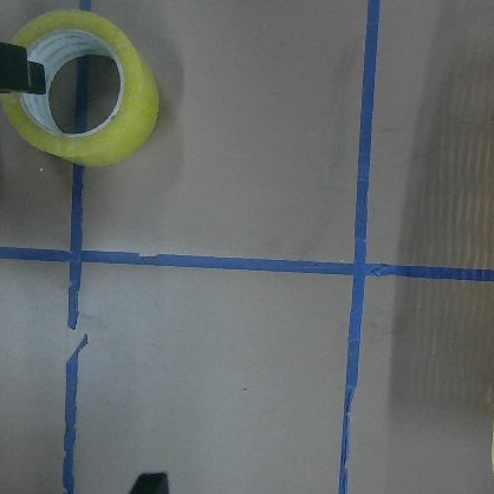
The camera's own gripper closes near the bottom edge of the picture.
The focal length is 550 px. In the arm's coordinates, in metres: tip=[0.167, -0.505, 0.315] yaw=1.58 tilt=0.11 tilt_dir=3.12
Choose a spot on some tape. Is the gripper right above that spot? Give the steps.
Tape: pixel (59, 36)
Going straight down, the gripper lands at: (308, 354)
Offset right in the picture: about -0.185 m
Offset up in the picture: about 0.255 m
Picture right, in the arm's axes = (cos(yaw), sin(yaw)) = (cos(1.58), sin(1.58)) = (-0.009, 1.000)
Picture up, in the arm's axes = (-sin(yaw), cos(yaw)) = (-1.000, -0.009)
Move = offset right * picture right + offset up * picture up = -0.185 * (-0.009, 1.000) + 0.255 * (-1.000, -0.009) = (-0.253, -0.187) m
New position = tip + move = (0.167, -0.505) + (-0.253, -0.187) = (-0.086, -0.692) m
Length of the move = sqrt((-0.253)^2 + (-0.187)^2) = 0.315 m
Lined up (within 0.02 m)? 0.315 >= 0.02, so no
